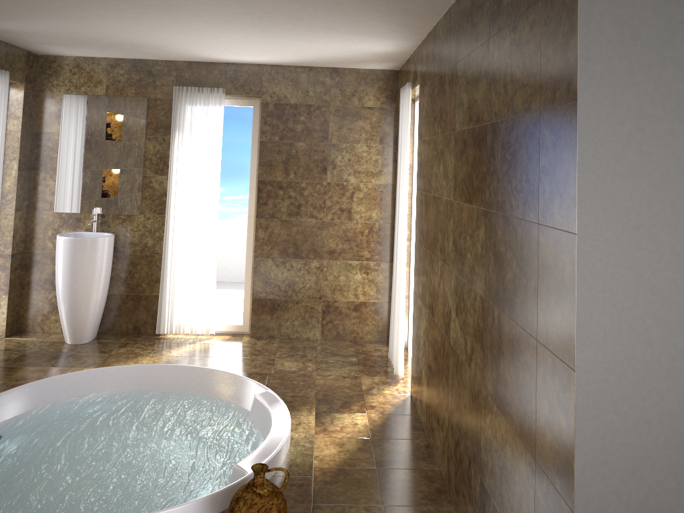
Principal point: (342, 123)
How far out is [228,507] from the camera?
225 centimetres

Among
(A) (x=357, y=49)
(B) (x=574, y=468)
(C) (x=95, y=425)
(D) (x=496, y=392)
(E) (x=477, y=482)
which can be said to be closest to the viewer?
(B) (x=574, y=468)

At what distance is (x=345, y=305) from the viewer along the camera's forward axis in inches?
207

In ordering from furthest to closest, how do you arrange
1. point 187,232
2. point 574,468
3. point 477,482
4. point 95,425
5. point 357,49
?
point 187,232 → point 357,49 → point 95,425 → point 477,482 → point 574,468

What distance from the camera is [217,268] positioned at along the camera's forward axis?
7767 millimetres

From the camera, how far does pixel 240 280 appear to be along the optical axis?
306 inches

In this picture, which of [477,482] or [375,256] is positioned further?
[375,256]

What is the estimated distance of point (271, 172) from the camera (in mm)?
5321

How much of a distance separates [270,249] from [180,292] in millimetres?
897

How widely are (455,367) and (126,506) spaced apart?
1587 millimetres

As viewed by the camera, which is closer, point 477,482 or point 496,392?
point 496,392

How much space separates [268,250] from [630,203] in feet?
13.5

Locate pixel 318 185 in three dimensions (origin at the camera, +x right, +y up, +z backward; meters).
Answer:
(-0.22, -0.57, -5.33)

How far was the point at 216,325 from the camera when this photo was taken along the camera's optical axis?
5.31 metres

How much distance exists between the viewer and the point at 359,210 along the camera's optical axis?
5325mm

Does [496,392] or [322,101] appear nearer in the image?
[496,392]

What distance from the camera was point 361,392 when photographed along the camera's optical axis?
406 centimetres

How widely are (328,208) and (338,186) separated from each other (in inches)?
9.0

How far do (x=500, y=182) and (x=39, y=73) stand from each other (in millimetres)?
4649

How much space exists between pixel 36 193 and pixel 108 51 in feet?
4.82

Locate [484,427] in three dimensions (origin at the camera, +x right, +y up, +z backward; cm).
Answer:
(57, -120, -229)

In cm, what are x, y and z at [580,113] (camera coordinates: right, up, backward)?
(65, 3, -157)

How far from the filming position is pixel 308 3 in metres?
3.28
